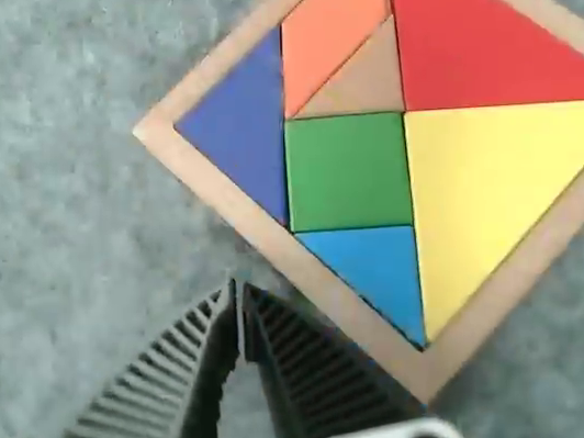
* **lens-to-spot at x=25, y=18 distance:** 19 centimetres
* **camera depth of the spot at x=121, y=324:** 16 centimetres
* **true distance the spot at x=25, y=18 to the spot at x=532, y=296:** 20 centimetres
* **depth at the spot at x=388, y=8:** 16 centimetres
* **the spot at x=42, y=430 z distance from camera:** 15 centimetres
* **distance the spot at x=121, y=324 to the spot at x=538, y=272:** 12 centimetres
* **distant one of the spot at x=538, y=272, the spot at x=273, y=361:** The spot at x=538, y=272
